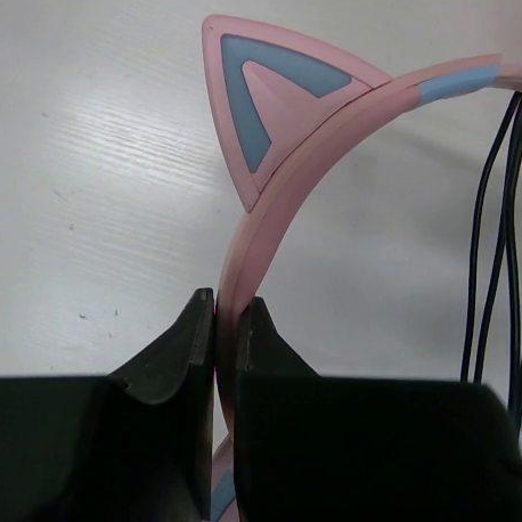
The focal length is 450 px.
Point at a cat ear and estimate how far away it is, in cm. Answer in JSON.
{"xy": [278, 82], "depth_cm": 11.9}
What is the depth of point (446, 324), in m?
0.353
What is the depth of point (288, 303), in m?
0.345
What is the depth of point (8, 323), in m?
0.340
